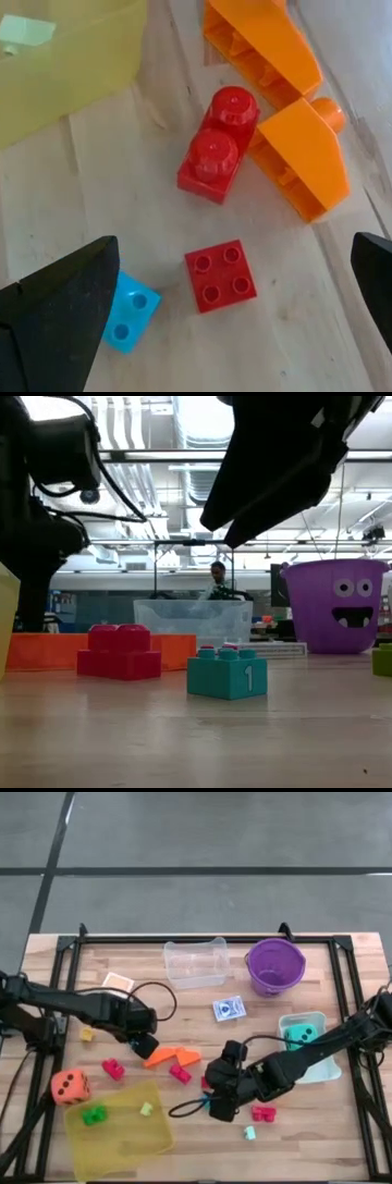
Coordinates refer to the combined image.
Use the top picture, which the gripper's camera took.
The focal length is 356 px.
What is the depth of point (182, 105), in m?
0.24
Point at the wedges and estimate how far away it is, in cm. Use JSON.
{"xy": [287, 120], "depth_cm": 20.8}
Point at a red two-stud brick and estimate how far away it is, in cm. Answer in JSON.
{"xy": [217, 147], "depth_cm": 19.2}
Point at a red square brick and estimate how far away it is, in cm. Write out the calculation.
Location: (221, 275)
Edge pixels: (211, 246), (228, 305)
Span in pixels = sqrt((228 - 211)**2 + (305 - 246)**2) = 61 px
Real span ~ 3.1 cm
Depth = focal length * real span / span in pixels = 356 * 3.1 / 61 = 18.1 cm
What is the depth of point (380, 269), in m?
0.09
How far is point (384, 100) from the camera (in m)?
0.26
